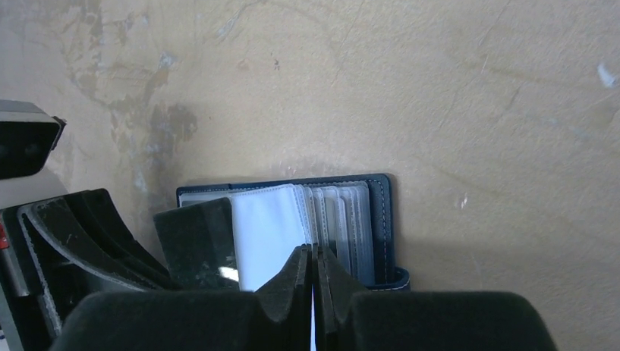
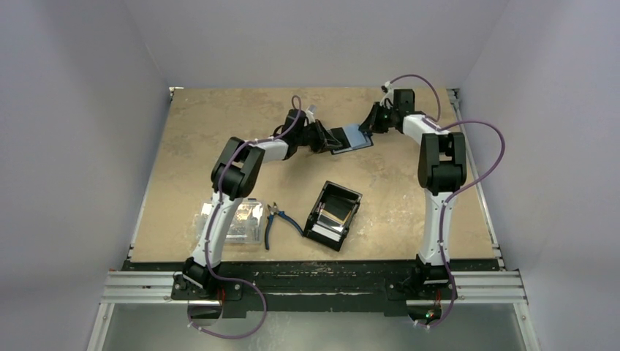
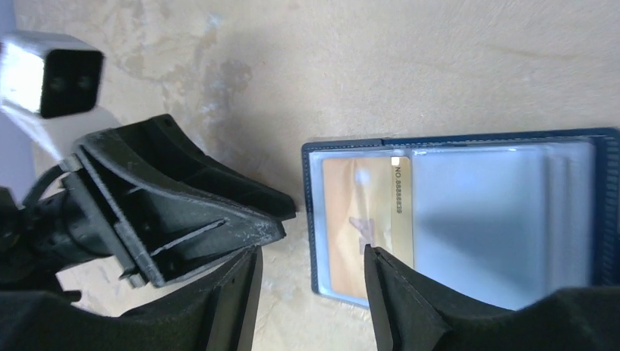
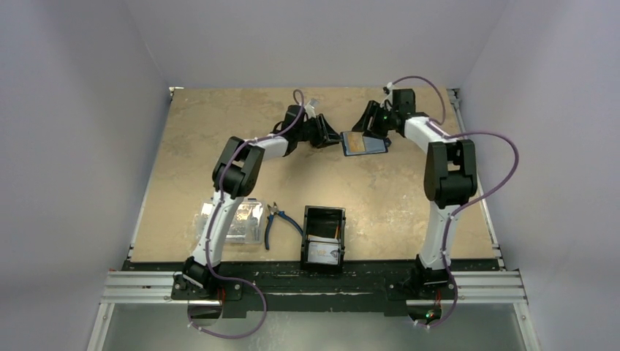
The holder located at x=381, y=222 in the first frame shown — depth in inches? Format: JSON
{"answer_in": 6.0}
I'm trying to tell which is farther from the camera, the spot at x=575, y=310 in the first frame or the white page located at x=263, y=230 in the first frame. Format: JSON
{"answer": "white page located at x=263, y=230 in the first frame"}
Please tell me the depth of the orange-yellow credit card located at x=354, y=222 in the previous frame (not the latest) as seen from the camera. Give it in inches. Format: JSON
{"answer_in": 8.1}
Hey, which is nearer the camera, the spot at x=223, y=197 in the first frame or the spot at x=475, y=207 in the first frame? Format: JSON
{"answer": "spot at x=475, y=207 in the first frame"}
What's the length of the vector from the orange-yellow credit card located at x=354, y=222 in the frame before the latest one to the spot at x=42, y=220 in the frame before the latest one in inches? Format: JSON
{"answer_in": 8.3}
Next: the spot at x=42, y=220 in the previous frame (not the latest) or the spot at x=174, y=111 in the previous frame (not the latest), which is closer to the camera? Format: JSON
{"answer": "spot at x=42, y=220 in the previous frame (not the latest)"}
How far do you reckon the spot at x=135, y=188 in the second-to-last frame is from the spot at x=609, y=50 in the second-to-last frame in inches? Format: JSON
{"answer_in": 9.4}
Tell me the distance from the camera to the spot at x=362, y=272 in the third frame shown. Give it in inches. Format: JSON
{"answer_in": 8.1}
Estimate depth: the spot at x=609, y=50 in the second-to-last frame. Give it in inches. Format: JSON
{"answer_in": 4.9}
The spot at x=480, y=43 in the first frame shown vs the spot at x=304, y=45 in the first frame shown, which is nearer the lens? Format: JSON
{"answer": "spot at x=480, y=43 in the first frame shown"}
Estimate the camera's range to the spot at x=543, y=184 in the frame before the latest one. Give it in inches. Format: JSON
{"answer_in": 5.6}
